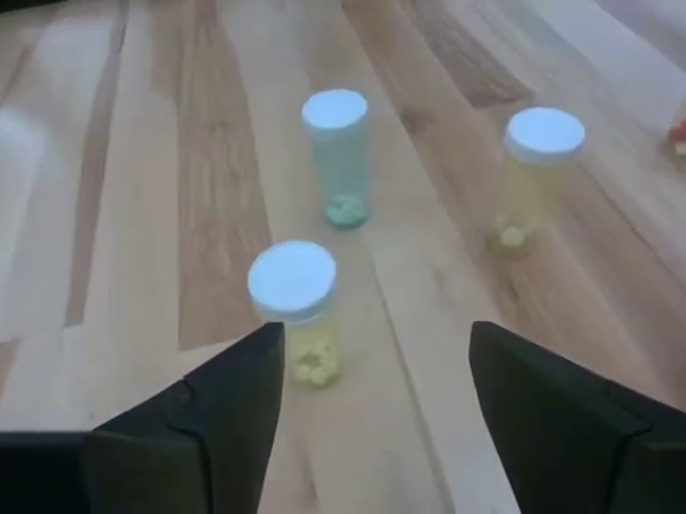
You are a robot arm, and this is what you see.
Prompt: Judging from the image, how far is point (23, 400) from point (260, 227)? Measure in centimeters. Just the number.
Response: 12.5

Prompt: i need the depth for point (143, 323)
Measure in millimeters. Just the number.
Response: 203

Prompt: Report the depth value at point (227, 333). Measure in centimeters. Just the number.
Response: 19.6

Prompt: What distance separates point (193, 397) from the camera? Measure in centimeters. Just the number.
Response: 6.7

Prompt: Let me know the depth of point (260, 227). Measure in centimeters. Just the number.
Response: 23.3

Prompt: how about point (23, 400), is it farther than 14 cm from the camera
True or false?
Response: true

